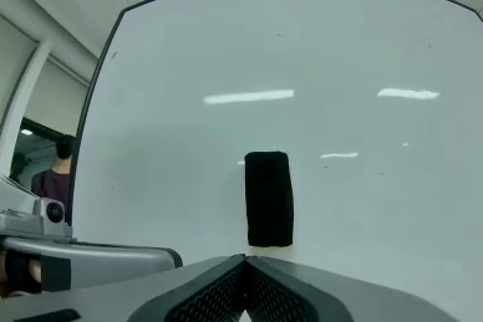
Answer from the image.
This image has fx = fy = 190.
Q1. 10cm: is the eraser seen at (269, 199) wider than that?
A1. no

Q2. Please estimate the real-world length of the eraser seen at (269, 199), taking its longest visible dimension. (Unit: centimetres) Roughly is fine. Tell me briefly.
A2. About 13cm.

